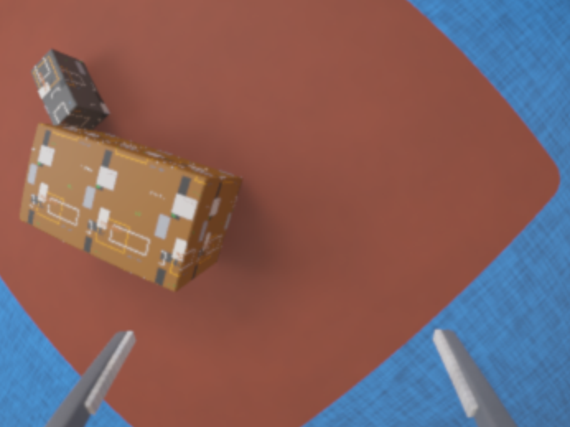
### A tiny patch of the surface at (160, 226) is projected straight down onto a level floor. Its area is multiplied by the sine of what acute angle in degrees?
90

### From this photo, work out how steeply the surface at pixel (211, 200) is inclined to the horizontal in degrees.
90

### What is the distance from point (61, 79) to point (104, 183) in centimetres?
11

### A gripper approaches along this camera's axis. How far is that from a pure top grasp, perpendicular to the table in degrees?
9

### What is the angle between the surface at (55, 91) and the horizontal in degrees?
0

